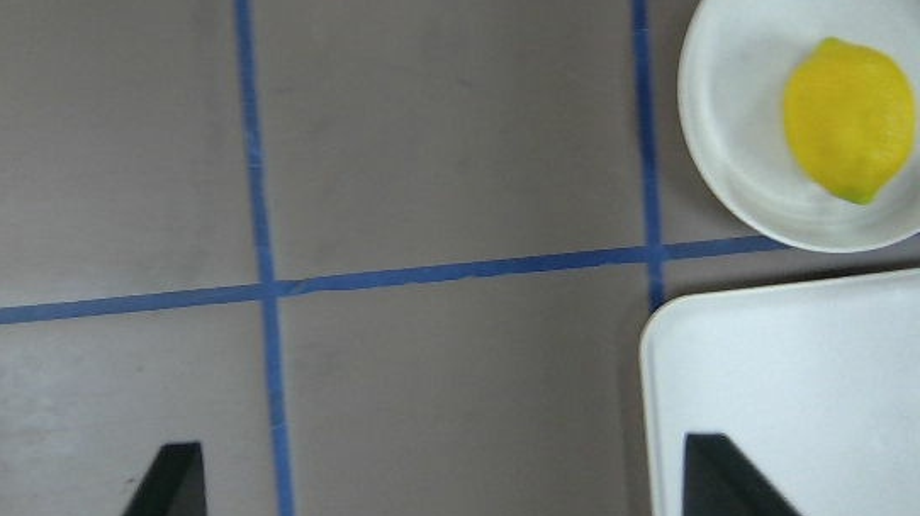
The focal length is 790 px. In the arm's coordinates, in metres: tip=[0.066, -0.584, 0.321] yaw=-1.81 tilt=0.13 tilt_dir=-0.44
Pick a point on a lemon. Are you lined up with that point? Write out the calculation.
Lemon: pixel (849, 111)
Going straight down, the gripper lands at: (389, 272)
Offset right in the image ≈ 0.251 m
Offset up in the image ≈ 0.088 m
Image right, in the arm's axes = (cos(yaw), sin(yaw)) = (cos(-1.81), sin(-1.81)) = (-0.237, -0.972)
Image up, in the arm's axes = (-sin(yaw), cos(yaw)) = (0.972, -0.237)
Move = offset right * image right + offset up * image up = 0.251 * (-0.237, -0.972) + 0.088 * (0.972, -0.237) = (0.026, -0.265) m
Target = tip + move = (0.066, -0.584) + (0.026, -0.265) = (0.092, -0.849) m
Length of the move = sqrt(0.026^2 + (-0.265)^2) = 0.266 m
Lined up (within 0.02 m)? 0.266 >= 0.02, so no
